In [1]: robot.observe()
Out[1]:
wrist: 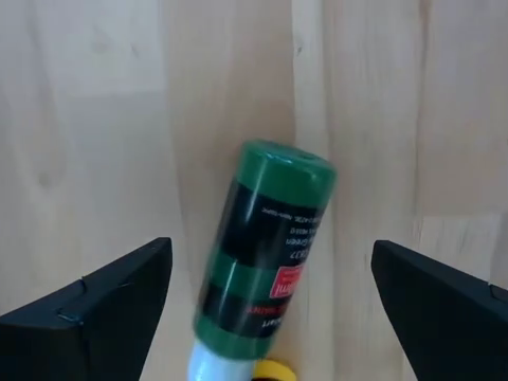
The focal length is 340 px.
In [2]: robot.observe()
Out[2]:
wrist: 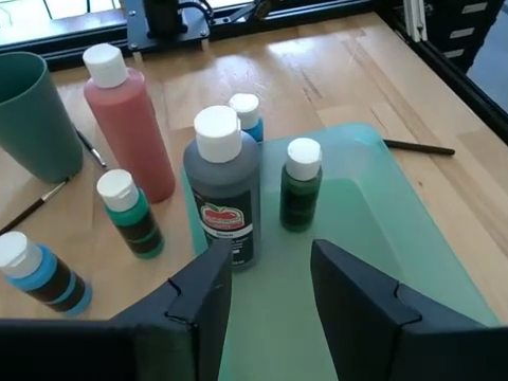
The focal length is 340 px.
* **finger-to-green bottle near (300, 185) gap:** 17.6 cm
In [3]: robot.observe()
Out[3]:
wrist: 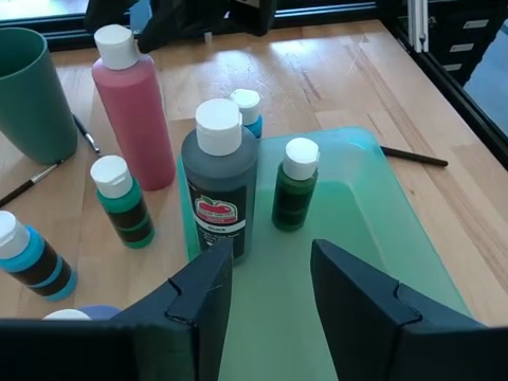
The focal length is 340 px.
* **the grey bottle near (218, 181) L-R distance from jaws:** left 2.3 cm
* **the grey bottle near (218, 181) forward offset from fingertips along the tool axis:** 10.0 cm
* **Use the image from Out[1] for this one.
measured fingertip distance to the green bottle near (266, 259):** 0.3 cm
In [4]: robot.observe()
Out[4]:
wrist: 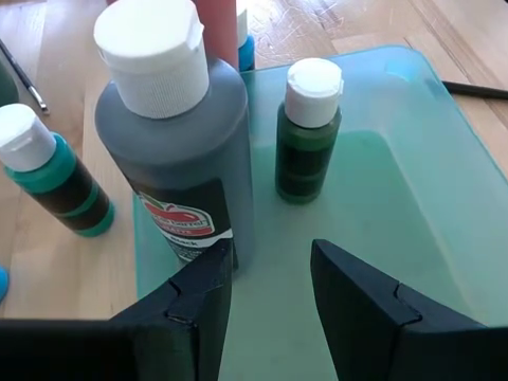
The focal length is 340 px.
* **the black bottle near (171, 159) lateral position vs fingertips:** left 3.0 cm
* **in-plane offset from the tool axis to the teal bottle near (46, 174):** left 11.0 cm, then up 0.5 cm
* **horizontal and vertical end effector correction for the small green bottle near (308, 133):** right 2.6 cm, then up 2.4 cm
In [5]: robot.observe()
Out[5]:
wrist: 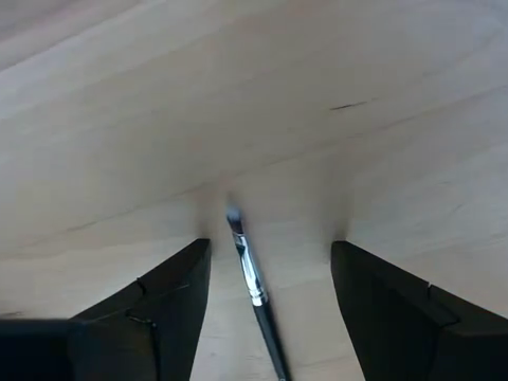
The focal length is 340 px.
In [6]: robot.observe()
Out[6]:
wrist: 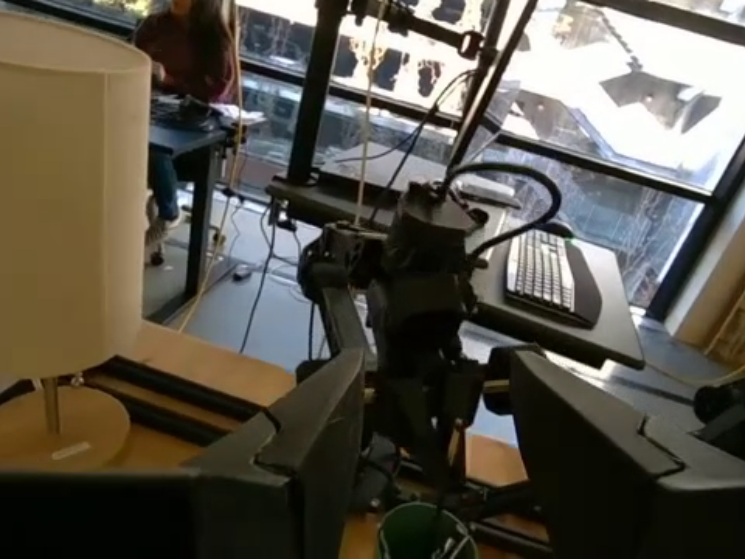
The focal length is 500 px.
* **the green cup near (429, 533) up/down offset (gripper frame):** down 29.6 cm
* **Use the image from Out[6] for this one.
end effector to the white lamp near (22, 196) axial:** 22.7 cm
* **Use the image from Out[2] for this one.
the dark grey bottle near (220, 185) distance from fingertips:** 10.6 cm
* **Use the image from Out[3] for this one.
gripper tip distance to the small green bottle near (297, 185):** 17.6 cm
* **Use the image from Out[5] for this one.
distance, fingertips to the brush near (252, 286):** 1.3 cm
